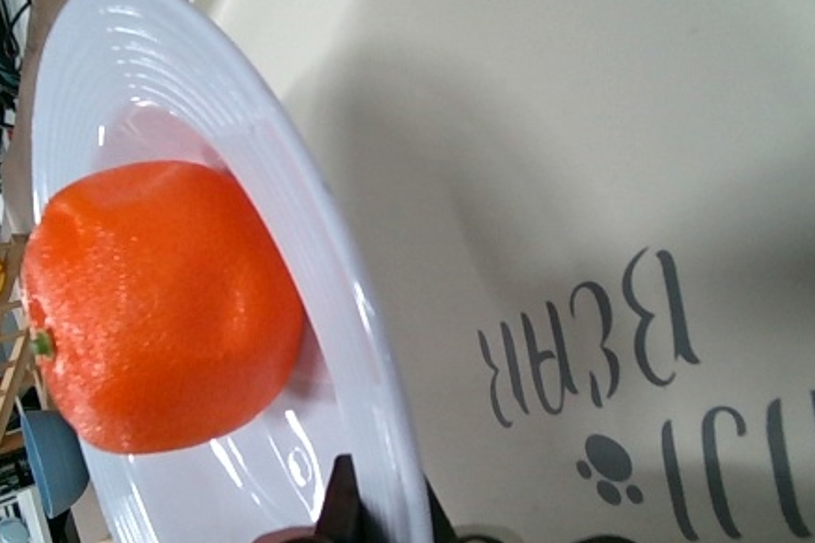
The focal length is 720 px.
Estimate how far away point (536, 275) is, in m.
0.197
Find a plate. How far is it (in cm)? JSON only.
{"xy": [142, 79], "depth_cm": 17.1}
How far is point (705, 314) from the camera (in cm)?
15.7
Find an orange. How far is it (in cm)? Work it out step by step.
Pixel: (163, 306)
Opposite edges: (111, 170), (207, 438)
Span in pixels = sqrt((207 - 111)**2 + (438 - 170)**2) = 285 px
Real span ~ 6.7 cm
Depth = focal length * real span / span in pixels = 720 * 6.7 / 285 = 16.9 cm
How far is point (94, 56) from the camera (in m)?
0.181
